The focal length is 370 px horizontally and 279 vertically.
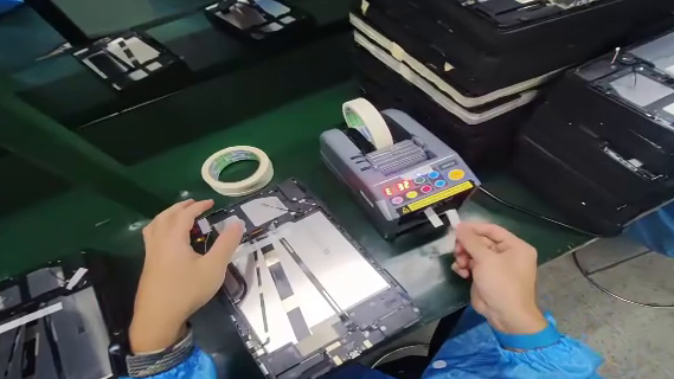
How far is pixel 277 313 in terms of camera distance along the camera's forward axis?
1.130 ft

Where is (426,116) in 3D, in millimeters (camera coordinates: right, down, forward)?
(113, -121, 466)

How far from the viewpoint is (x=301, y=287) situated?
0.36 meters

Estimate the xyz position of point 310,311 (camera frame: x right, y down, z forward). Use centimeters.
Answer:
(-2.4, 15.0, 33.9)

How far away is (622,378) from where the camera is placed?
3.045 ft

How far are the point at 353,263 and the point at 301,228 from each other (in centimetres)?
7.5

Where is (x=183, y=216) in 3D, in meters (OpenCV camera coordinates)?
(-0.145, 0.034, 0.358)

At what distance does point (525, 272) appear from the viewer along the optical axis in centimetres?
33.7

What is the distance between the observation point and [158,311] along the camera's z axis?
29.4 centimetres

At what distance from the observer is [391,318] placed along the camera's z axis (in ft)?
1.06

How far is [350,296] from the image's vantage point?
0.34 m

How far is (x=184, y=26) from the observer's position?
0.84 metres

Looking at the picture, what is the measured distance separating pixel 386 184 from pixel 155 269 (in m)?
0.23

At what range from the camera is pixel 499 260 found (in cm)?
34.1

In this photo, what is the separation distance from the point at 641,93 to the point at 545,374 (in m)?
0.33

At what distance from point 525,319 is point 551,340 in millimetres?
35
